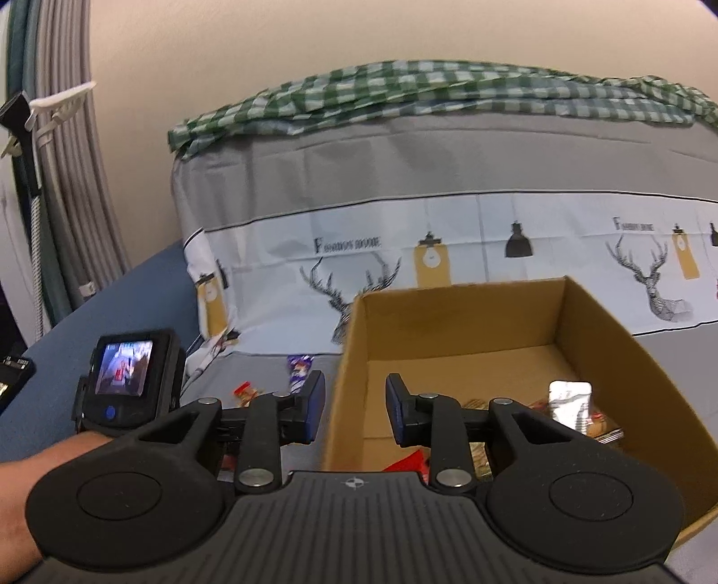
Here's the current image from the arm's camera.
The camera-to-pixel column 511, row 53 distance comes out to 0.59 m.
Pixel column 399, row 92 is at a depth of 0.54 m.
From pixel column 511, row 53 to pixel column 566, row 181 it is 0.38 m.
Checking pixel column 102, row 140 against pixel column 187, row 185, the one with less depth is pixel column 187, row 185.
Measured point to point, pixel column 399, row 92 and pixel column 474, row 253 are 0.33 m apart.
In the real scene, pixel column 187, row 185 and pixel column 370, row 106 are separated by 0.39 m, point to point.
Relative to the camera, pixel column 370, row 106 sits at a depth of 0.55 m.
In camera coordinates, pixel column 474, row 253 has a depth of 0.57 m.
